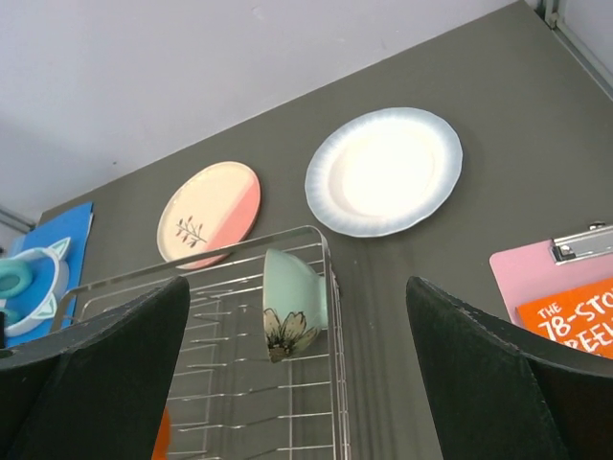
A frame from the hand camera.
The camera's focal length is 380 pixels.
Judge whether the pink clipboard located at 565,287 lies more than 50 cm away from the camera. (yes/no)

no

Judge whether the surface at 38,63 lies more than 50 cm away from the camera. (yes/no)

yes

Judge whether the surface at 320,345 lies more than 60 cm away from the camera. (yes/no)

no

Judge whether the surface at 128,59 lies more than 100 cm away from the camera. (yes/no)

no

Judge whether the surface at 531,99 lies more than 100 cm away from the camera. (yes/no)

no

